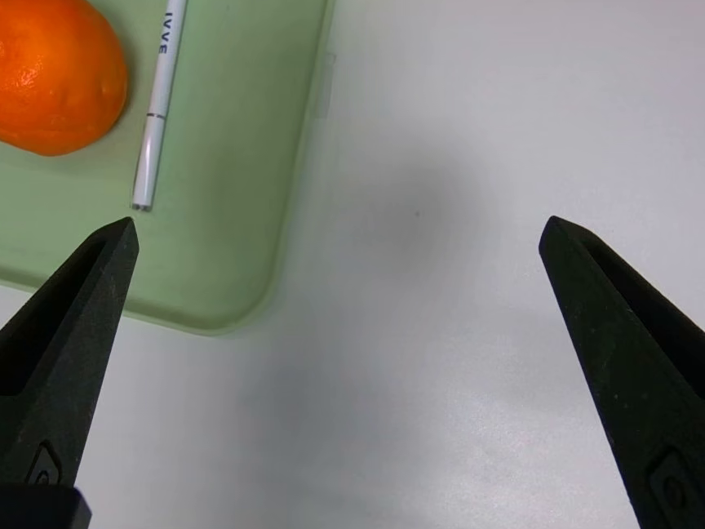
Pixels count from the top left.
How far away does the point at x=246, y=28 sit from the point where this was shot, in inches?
9.9 inches.
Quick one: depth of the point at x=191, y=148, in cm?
25.4 centimeters from the camera.
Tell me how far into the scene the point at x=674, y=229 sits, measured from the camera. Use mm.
Around 235 millimeters.
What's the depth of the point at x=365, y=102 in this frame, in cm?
About 24.8 centimeters.
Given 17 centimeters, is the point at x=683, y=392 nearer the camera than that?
Yep
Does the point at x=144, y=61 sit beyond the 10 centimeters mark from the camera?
Yep
